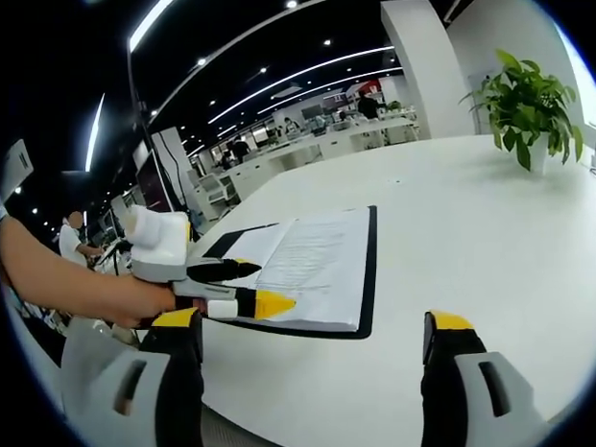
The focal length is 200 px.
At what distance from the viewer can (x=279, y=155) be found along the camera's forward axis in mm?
2749

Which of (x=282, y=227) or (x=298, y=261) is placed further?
(x=282, y=227)

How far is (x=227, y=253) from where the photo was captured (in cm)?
51.3

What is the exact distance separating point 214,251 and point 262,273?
27.3cm

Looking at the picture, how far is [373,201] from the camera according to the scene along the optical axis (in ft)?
1.538

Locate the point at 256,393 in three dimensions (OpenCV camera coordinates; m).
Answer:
(-0.050, 0.193, 0.166)

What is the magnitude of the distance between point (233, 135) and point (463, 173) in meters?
6.045

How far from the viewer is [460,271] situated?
20.0 cm

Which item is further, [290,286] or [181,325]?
[290,286]

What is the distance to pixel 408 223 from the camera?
1.116 ft

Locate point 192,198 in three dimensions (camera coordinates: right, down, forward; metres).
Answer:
(-2.085, -0.505, 3.598)

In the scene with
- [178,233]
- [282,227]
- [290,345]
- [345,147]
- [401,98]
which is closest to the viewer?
[178,233]

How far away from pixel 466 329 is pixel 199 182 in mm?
3764

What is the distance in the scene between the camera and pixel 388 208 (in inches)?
16.33

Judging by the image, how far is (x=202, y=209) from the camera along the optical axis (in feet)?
11.227

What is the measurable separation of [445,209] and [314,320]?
0.327 m

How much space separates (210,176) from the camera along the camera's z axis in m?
3.111

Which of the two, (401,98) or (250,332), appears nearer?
(250,332)

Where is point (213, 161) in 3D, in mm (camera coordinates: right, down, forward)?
(-2421, -1764, 5254)

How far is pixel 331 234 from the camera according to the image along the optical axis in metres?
0.393

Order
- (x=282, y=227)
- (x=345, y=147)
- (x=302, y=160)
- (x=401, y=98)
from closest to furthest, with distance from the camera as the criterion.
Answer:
(x=282, y=227)
(x=345, y=147)
(x=302, y=160)
(x=401, y=98)

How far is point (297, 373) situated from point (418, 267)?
21.2cm

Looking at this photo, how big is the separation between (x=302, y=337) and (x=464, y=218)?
0.338 m
